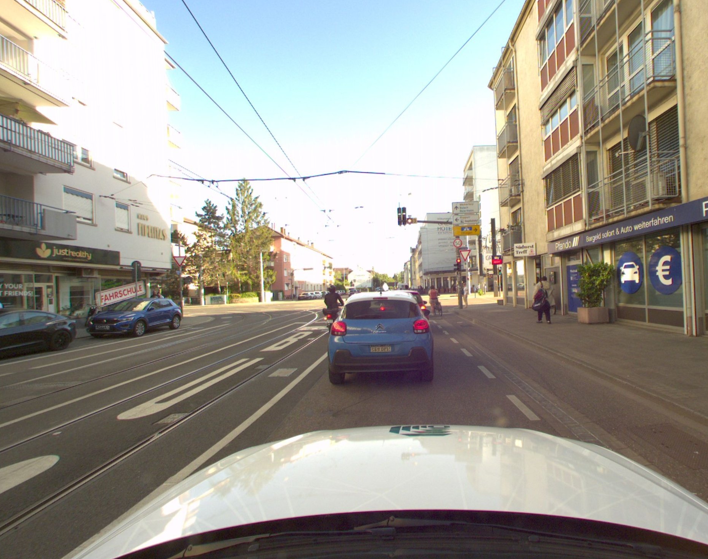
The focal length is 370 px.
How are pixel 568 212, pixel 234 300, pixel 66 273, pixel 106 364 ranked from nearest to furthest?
pixel 106 364 → pixel 568 212 → pixel 66 273 → pixel 234 300

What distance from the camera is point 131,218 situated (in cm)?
2331

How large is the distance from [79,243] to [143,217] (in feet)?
16.0

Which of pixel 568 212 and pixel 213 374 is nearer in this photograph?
pixel 213 374

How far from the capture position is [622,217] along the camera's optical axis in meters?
8.67

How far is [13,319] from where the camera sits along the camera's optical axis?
13.8m

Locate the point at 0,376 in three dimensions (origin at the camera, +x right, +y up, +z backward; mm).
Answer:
(-7322, -2040, -9220)

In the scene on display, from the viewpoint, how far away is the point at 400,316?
5783 millimetres

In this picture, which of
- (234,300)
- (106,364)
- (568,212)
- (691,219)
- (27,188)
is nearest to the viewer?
(691,219)

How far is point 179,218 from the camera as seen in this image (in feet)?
96.6

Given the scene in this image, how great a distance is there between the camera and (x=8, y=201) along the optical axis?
17.9 metres

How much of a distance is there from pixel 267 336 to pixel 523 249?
1196cm

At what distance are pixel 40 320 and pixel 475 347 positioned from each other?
45.2 feet

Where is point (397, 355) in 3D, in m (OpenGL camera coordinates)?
(0.70, -1.14, -5.56)

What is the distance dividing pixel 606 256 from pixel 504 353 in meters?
5.72

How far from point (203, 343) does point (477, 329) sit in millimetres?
8791

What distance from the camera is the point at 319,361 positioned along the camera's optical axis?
8.12 m

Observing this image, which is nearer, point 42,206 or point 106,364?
point 106,364

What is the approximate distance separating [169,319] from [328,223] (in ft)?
29.8

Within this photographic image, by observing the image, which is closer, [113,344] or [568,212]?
[568,212]

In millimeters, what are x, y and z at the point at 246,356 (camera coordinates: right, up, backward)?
(-2451, -1812, -9351)

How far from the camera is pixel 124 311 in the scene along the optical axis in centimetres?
1712

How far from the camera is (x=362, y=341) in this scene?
223 inches
